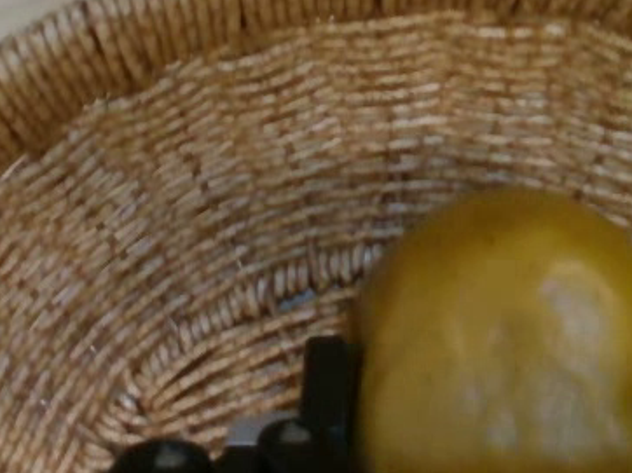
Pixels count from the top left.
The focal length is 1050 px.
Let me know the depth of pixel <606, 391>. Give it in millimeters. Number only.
156
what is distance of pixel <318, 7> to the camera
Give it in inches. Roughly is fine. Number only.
7
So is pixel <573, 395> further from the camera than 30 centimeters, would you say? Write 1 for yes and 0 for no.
0
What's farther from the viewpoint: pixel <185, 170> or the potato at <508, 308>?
pixel <185, 170>
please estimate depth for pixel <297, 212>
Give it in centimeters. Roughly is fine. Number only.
23
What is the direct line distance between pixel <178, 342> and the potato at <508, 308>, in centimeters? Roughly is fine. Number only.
10
